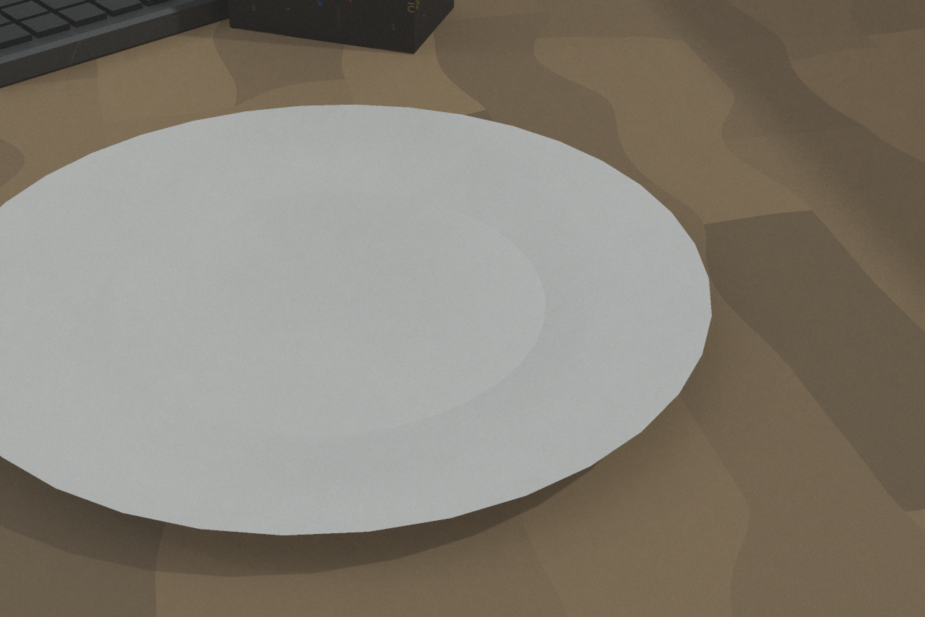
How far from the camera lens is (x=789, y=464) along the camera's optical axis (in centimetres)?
42.8

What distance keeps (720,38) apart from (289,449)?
363 mm

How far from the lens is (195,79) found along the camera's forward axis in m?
0.645

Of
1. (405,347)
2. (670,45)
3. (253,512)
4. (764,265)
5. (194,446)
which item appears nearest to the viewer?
(253,512)

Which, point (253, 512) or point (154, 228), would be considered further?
point (154, 228)

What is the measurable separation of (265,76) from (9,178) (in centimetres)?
13.2

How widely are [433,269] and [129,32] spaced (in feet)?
0.793

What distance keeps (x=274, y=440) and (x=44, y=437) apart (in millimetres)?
66

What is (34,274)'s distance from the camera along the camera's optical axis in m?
0.490

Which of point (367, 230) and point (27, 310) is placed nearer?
point (27, 310)

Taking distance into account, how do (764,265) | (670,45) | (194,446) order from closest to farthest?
(194,446)
(764,265)
(670,45)

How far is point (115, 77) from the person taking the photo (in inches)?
25.44

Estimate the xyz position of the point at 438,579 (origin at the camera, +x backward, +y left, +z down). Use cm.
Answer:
(-38.7, 0.7, 7.3)

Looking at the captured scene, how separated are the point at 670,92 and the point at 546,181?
12.1 centimetres

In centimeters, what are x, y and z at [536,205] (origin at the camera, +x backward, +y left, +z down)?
(-53.6, -2.8, -3.8)

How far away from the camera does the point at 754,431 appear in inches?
17.36

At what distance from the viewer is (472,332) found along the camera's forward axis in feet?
1.563

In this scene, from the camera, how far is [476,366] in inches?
18.13

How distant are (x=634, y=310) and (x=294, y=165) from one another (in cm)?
16.0

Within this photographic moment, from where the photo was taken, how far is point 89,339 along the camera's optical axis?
46.8cm

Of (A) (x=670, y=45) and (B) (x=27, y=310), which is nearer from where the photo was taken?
(B) (x=27, y=310)

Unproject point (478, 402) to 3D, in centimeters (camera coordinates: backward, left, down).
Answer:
(-44.4, -0.5, 2.9)

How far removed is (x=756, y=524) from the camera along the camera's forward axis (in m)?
0.406
